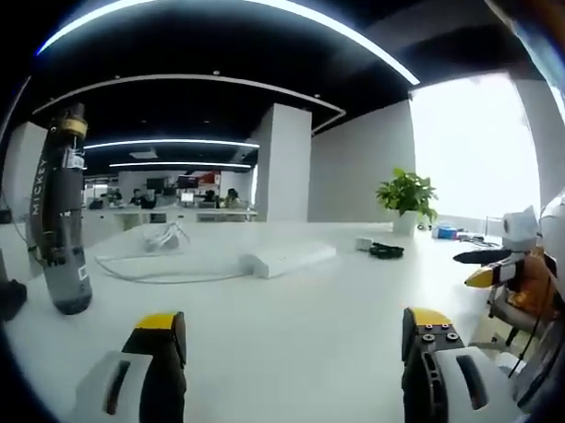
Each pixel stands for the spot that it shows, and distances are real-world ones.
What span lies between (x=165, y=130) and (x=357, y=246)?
4750 mm

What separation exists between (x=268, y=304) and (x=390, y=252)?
1.169ft

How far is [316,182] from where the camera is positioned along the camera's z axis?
145.61 inches

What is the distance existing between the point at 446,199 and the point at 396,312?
2.24 m

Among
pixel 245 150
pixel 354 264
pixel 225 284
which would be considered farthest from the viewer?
pixel 245 150

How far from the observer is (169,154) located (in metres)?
4.52

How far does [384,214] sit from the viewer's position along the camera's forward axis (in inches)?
94.10

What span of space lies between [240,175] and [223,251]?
500.1 cm

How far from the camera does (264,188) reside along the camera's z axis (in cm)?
316.3

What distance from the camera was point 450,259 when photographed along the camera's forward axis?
372mm

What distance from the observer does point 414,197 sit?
0.82 m

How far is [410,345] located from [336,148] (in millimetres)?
3490

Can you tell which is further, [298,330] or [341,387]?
[298,330]

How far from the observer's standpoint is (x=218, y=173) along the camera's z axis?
5.02 metres

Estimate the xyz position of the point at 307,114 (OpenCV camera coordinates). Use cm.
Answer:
(42.7, -169.5, 309.4)

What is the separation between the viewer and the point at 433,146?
173.4 centimetres

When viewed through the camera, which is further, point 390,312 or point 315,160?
point 315,160

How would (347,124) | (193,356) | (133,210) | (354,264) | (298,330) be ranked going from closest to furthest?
(193,356) < (298,330) < (354,264) < (133,210) < (347,124)

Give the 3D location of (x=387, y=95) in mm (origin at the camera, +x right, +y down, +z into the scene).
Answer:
(1531, -1770, 2231)

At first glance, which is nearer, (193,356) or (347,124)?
(193,356)

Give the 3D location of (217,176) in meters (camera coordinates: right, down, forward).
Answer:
(-1.752, -0.956, 5.016)

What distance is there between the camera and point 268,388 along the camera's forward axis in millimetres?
88

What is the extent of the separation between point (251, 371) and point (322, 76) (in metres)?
2.99
